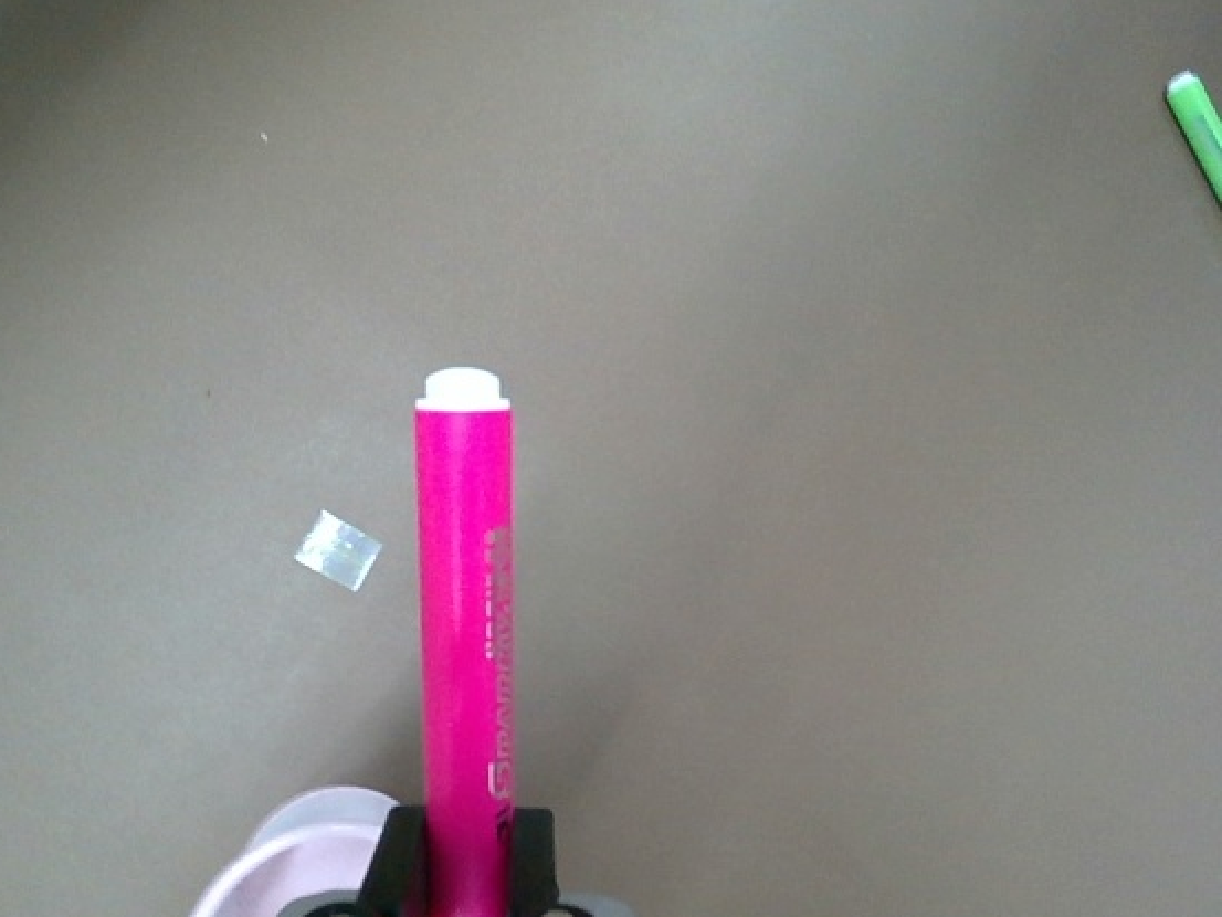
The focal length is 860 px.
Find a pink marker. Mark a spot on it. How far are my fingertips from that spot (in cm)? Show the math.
Where the fingertips would meet: pixel (468, 859), depth ≈ 16.4 cm
Pink marker: pixel (462, 414), depth ≈ 13.6 cm
Forward = object depth − fingertip depth = 13.6 − 16.4 = -2.8 cm
Right of the fingertips ≈ 0.1 cm
Down from the fingertips ≈ -8.1 cm
Straight-line distance = √(forward² + right² + down²) = √((-2.8)² + 0.1² + (-8.1)²) = 8.6 cm
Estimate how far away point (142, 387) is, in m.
0.344
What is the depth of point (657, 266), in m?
0.392
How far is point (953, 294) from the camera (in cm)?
41.8
